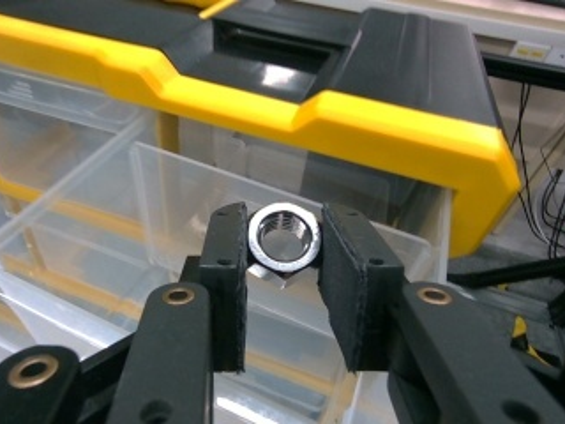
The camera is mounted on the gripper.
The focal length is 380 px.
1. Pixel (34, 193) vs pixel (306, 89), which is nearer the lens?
pixel (306, 89)
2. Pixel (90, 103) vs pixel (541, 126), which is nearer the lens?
pixel (90, 103)
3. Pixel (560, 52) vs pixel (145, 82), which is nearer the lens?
pixel (145, 82)
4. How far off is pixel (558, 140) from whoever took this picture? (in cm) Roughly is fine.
roughly 129 centimeters
